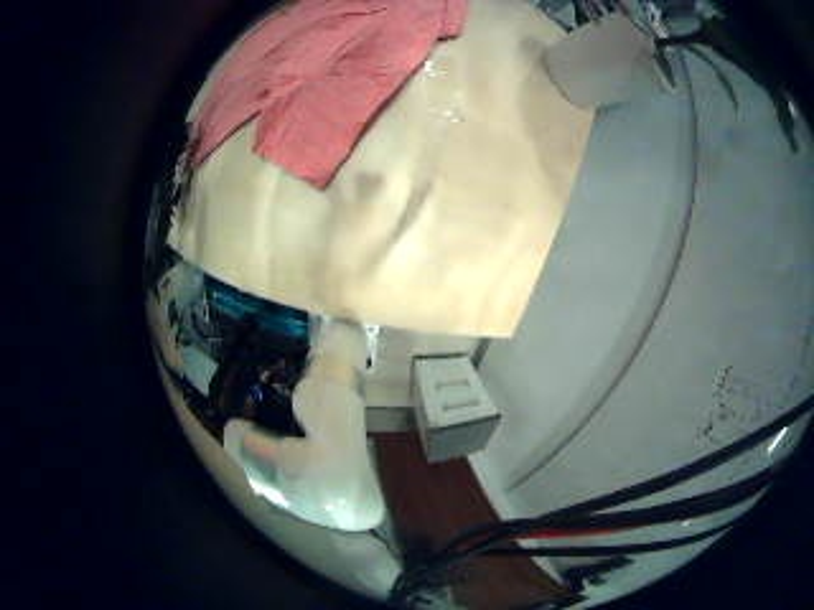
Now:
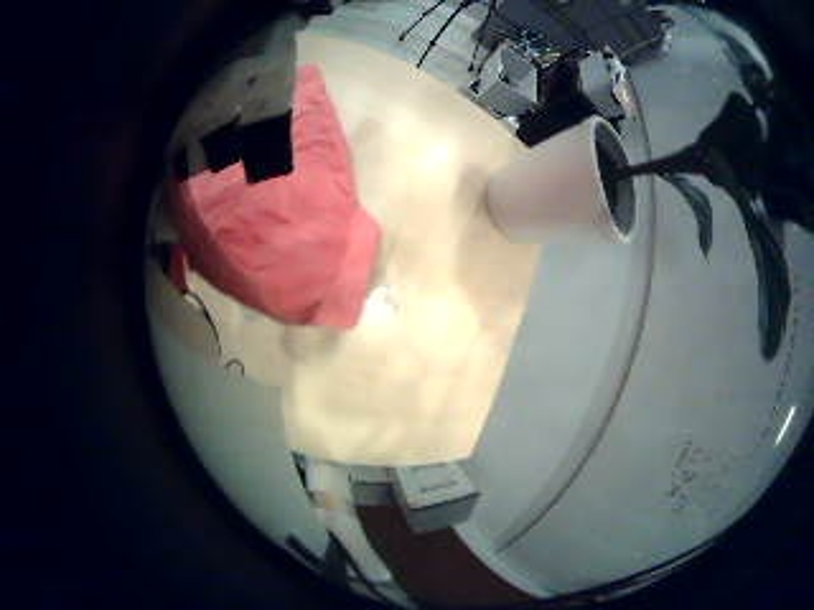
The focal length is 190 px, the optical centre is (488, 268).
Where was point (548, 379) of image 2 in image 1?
[585, 287]
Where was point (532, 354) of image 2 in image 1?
[571, 262]
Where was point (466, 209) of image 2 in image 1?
[527, 62]
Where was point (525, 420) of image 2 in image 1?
[557, 332]
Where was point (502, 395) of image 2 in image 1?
[534, 306]
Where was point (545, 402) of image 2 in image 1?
[580, 312]
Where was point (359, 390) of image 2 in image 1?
[410, 201]
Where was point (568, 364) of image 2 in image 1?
[608, 271]
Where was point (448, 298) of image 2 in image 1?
[512, 124]
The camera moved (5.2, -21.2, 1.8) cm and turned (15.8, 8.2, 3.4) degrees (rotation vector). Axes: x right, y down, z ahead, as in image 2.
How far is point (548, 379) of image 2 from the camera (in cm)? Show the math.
Match in image 1: (585, 287)
Lens distortion: too large to triangulate
Depth by eye ≈ 72.3 cm
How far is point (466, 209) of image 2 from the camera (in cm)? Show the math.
Match in image 1: (527, 62)
Lens distortion: too large to triangulate
Depth by eye ≈ 32.5 cm
